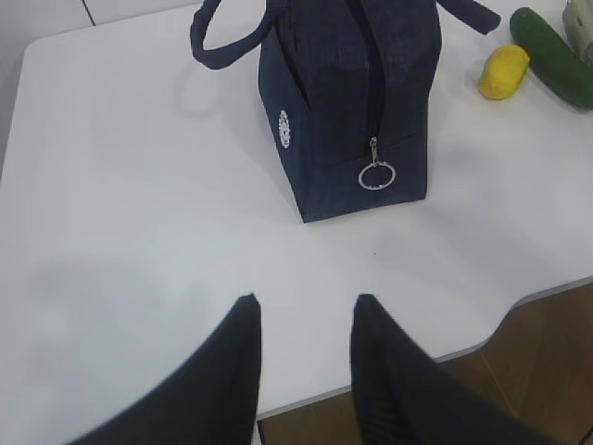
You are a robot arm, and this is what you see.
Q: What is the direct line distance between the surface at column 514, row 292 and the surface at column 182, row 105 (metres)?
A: It's about 0.392 metres.
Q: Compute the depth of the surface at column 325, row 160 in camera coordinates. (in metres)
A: 0.347 metres, roughly.
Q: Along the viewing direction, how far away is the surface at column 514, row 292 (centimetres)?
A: The camera is 36.1 centimetres from the surface at column 514, row 292.
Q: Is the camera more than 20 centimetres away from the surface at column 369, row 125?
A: yes
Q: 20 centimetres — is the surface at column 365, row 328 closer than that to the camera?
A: yes
